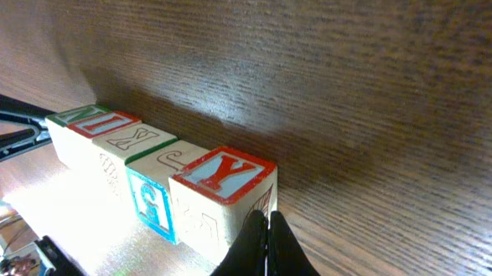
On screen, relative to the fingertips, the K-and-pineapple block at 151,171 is higher.
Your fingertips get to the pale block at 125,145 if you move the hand 6.7 cm left, 0.8 cm up and 4.1 cm forward.
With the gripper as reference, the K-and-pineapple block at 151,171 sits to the left.
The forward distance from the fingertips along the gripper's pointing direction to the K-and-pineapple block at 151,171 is 2.3 cm.
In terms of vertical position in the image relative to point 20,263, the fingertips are further up.
